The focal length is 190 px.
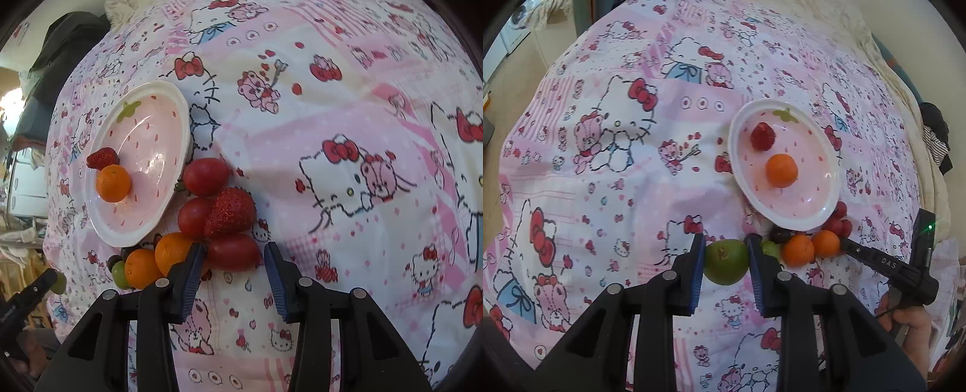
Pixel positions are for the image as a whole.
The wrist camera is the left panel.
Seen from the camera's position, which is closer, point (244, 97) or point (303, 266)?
point (303, 266)

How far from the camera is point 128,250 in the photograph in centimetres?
17.2

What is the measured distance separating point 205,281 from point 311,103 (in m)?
0.163

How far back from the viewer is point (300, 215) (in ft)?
0.369

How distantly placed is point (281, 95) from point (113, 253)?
25.9cm

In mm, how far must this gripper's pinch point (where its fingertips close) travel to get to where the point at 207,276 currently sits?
36

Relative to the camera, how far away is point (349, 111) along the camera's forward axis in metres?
0.103

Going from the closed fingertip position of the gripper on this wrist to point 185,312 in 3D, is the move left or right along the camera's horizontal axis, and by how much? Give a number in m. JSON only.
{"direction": "left", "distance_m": 0.022}

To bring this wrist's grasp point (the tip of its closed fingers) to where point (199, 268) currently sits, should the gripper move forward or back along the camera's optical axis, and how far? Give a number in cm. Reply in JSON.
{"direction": "back", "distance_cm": 2.6}

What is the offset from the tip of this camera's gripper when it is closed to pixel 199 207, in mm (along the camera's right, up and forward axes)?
(-25, 31, 0)

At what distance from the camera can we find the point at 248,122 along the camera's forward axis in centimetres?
14.0

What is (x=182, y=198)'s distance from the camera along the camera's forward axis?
0.160 m

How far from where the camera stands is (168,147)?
18.2 cm

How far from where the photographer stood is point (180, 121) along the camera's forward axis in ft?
0.534

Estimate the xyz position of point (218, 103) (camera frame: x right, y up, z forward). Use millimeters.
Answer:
(-15, 90, 155)

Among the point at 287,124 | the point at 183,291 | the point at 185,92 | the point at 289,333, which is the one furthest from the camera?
the point at 185,92

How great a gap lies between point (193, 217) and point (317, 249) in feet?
0.282

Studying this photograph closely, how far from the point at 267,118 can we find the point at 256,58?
65mm

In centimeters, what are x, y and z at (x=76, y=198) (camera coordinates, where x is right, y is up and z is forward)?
(-28.9, 0.4, 25.0)

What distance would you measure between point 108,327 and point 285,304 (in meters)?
0.073

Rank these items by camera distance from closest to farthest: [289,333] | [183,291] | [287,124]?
[183,291]
[289,333]
[287,124]

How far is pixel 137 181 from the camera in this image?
199mm

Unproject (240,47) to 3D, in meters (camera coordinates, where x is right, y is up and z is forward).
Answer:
(0.006, 0.153, 0.139)

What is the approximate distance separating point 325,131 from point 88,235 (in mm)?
314

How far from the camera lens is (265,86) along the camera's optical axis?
0.442 feet

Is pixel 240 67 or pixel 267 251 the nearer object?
pixel 267 251

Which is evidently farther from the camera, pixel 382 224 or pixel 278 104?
pixel 278 104
